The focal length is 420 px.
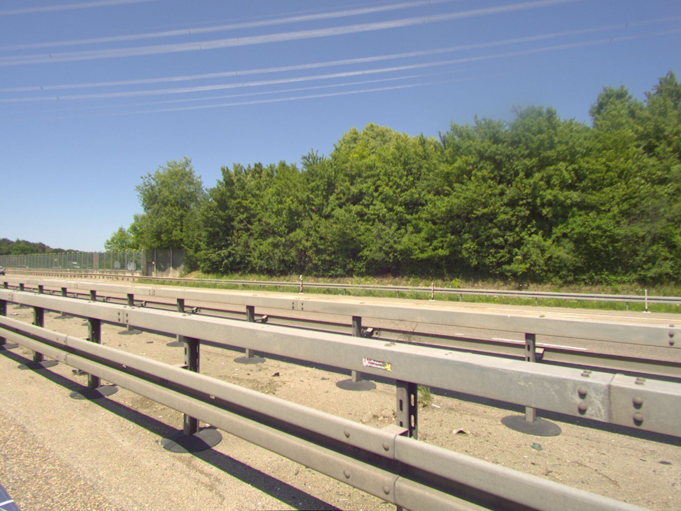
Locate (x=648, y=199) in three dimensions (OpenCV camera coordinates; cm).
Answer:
(1795, -318, 2640)

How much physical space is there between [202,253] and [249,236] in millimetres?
7777

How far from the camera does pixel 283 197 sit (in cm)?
3969

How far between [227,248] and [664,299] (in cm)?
3355

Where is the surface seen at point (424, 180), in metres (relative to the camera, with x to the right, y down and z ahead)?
(6.63, -5.85, 34.63)

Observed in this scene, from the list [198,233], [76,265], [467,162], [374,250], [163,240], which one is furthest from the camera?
[76,265]

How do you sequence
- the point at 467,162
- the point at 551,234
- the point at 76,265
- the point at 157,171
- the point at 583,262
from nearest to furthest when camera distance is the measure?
1. the point at 583,262
2. the point at 551,234
3. the point at 467,162
4. the point at 157,171
5. the point at 76,265

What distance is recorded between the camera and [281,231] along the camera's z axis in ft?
124

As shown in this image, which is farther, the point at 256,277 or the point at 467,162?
the point at 256,277

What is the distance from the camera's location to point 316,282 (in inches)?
1422

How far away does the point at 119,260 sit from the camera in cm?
5092

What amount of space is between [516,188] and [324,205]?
52.0ft

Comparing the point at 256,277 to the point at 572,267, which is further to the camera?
the point at 256,277

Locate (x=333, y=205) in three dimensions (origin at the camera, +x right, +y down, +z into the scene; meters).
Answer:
(-0.63, -4.23, 37.34)

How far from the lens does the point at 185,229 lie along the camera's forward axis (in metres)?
46.7

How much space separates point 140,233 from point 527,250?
44.9 meters

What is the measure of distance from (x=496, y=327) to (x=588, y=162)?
21.8 m

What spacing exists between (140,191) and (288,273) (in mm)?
23635

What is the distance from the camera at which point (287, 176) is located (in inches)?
1710

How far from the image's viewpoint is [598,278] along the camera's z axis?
26.7 m

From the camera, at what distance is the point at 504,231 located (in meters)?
29.0

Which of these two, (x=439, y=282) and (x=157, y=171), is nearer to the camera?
(x=439, y=282)

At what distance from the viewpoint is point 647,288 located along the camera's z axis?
2533 cm
